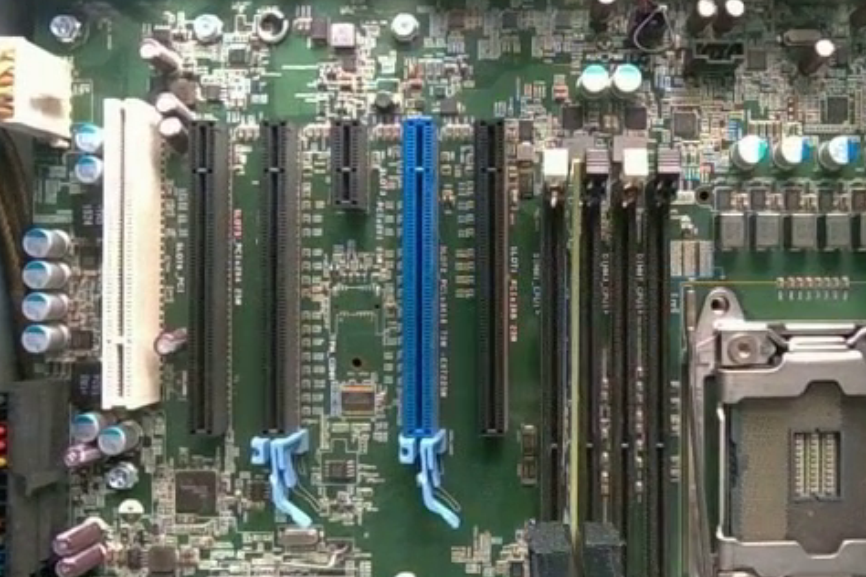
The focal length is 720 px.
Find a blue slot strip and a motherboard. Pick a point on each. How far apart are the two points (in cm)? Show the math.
Blue slot strip: at (422, 440), depth ≈ 20.3 cm
Motherboard: at (435, 269), depth ≈ 21.2 cm
Difference across the image ≈ 4.9 cm
Depth difference = 21.2 − 20.3 = 0.9 cm
Total distance = √(difference across the image² + depth difference²) = √(4.9² + 0.9²) = 5.0 cm
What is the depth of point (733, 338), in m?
0.21
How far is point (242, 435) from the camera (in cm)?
21.3
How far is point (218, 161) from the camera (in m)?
0.21
